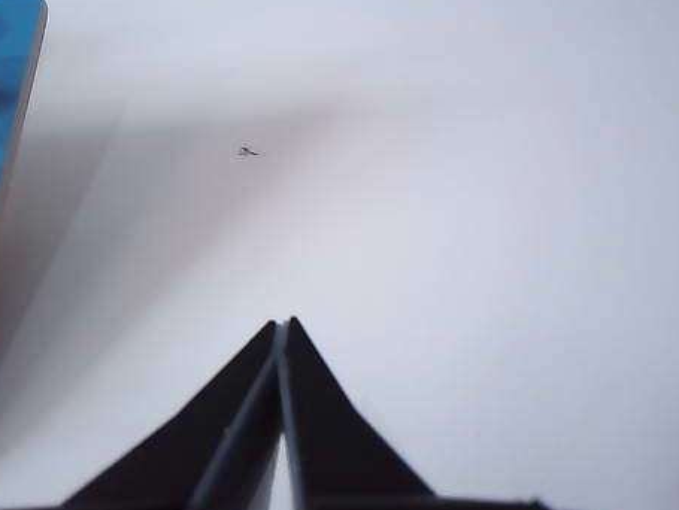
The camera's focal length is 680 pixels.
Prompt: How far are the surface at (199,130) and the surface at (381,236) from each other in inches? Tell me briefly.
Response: Around 4.1 inches, point to point.

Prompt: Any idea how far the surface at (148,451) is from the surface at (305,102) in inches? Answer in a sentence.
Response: That's roughly 9.5 inches.

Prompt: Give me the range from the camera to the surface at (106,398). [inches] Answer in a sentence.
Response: The depth is 7.9 inches.

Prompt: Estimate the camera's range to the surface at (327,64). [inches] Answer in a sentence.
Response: It's roughly 12.5 inches from the lens.

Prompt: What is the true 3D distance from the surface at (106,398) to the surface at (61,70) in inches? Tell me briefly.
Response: Approximately 8.1 inches.

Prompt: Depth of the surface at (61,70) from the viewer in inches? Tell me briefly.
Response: About 13.3 inches from the camera.

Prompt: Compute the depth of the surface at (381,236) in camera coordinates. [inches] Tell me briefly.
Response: Somewhere near 9.3 inches.

